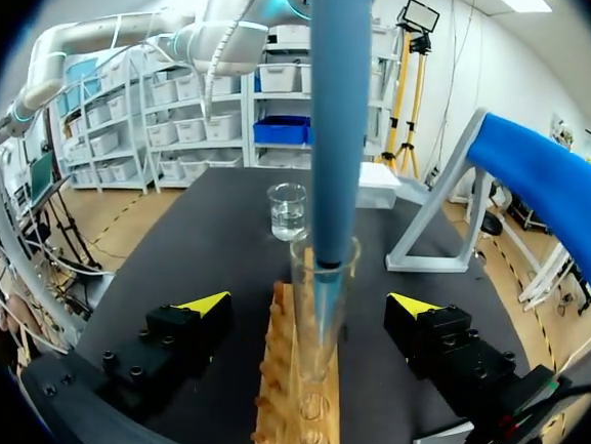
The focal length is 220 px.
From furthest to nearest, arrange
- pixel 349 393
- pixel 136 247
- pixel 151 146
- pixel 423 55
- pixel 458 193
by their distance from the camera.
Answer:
pixel 458 193 > pixel 151 146 > pixel 423 55 > pixel 136 247 > pixel 349 393

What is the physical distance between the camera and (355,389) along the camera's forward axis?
0.571ft

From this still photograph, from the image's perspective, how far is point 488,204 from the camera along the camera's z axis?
4.758 ft

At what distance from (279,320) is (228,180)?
44.8cm

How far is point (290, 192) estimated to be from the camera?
375mm

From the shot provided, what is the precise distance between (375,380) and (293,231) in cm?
26.3

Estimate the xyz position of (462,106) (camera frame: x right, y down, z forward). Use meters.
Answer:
(1.871, -1.327, 1.638)

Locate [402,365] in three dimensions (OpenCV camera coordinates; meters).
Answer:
(0.121, 0.170, 0.189)

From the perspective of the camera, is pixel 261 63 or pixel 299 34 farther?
pixel 261 63

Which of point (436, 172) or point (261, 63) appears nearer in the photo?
point (261, 63)

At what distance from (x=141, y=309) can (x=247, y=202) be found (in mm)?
323

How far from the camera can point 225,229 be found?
40.6 cm

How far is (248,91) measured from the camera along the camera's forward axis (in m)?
1.475

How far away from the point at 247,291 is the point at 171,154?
8.124ft

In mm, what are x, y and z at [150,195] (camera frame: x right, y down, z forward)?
(-1692, -299, 2083)

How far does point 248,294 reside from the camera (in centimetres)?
28.5

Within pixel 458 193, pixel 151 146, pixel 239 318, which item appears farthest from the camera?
pixel 458 193

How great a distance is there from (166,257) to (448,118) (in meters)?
2.690

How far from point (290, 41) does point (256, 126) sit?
75.2cm

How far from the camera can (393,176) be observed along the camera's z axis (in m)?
0.461

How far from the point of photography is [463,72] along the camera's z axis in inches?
55.02

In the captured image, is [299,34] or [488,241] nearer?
[299,34]

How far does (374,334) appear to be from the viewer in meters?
0.230
